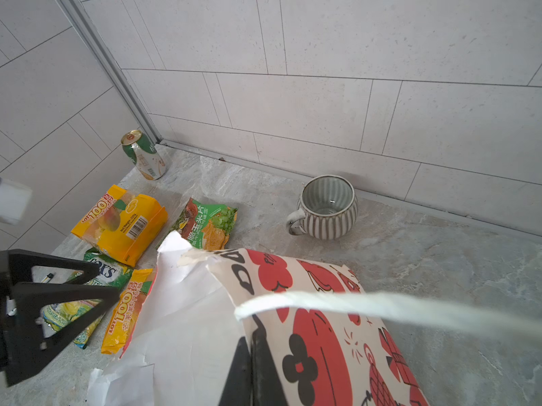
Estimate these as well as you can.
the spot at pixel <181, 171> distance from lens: 61.1 cm
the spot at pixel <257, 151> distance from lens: 58.4 cm
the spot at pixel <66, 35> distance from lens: 51.3 cm
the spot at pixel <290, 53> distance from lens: 37.8 cm
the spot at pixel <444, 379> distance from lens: 29.1 cm
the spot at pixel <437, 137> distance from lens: 36.8 cm
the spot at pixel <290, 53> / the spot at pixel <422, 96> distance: 19.9 cm
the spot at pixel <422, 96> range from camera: 34.0 cm
